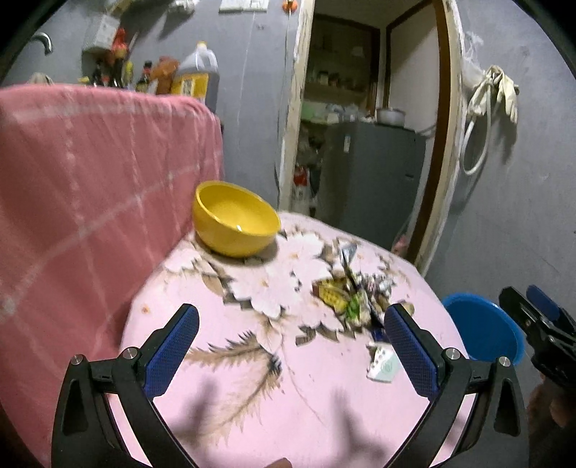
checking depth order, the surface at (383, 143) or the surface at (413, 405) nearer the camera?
the surface at (413, 405)
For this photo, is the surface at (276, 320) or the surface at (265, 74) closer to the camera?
the surface at (276, 320)
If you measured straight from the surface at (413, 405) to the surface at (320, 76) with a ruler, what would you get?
218.4 cm
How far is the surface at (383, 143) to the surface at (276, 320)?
113.3 cm
